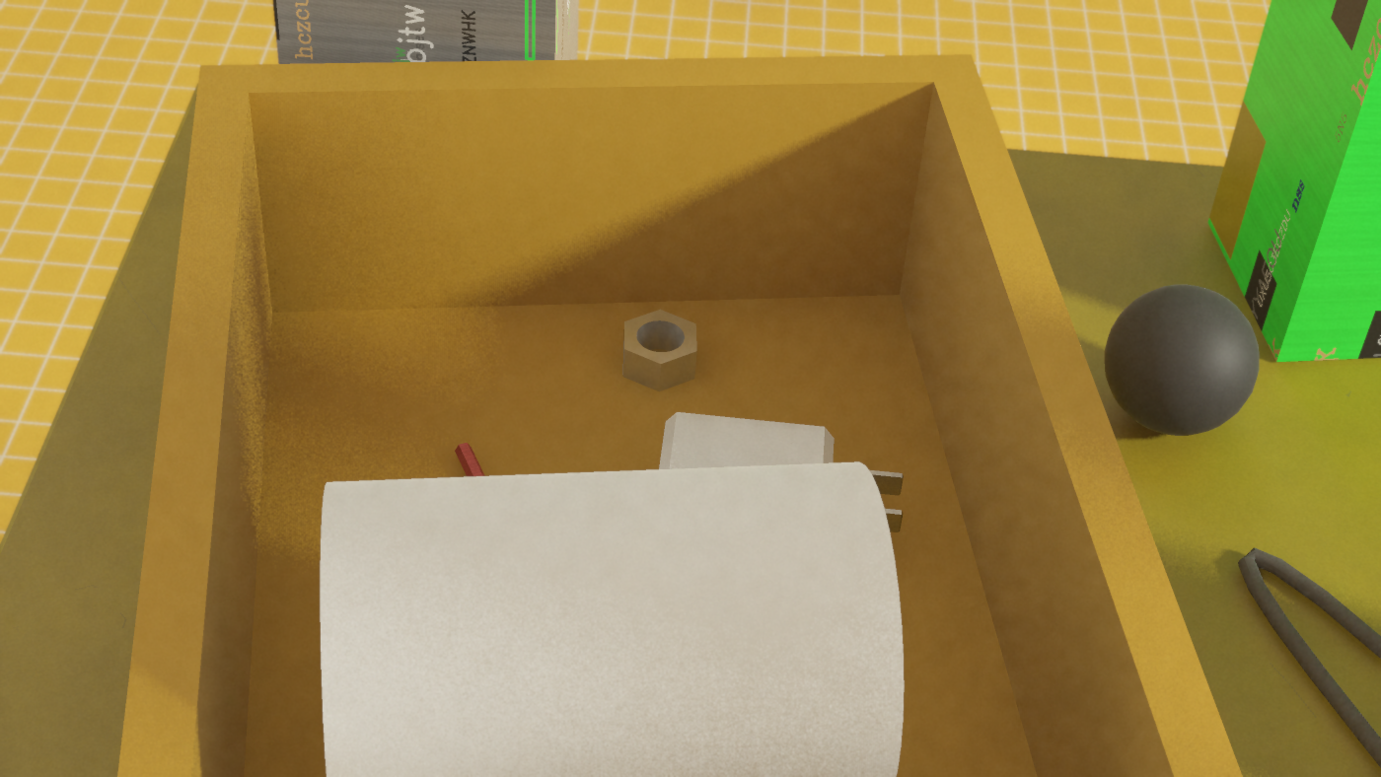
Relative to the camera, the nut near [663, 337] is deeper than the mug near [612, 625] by 19.1cm.
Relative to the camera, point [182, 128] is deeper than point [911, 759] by 16.5cm.
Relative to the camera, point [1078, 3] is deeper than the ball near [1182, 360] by 184.8cm.
